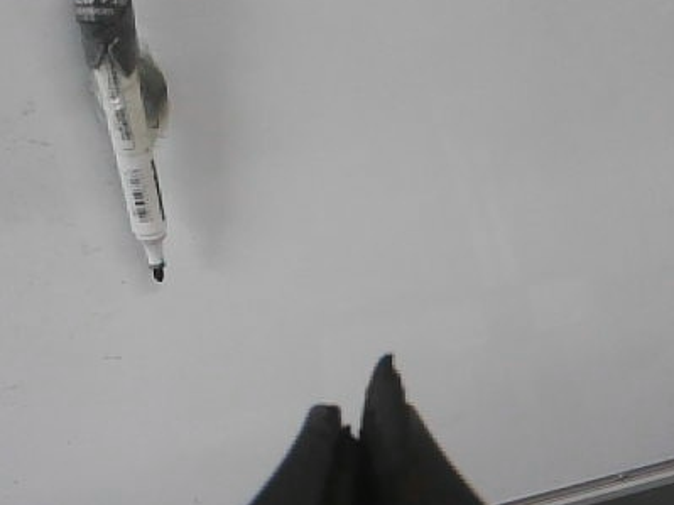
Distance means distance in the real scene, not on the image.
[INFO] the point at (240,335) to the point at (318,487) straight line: 32 centimeters.
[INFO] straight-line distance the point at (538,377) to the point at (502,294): 6 centimeters.
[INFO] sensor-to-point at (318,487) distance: 9 centimeters.
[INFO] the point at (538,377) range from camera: 45 centimeters.
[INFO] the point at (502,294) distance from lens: 43 centimeters.
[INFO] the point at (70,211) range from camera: 37 centimeters.
